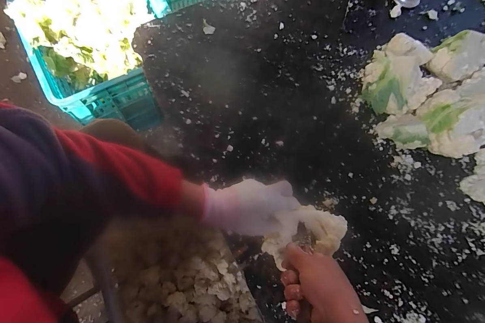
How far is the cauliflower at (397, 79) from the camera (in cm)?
45.4
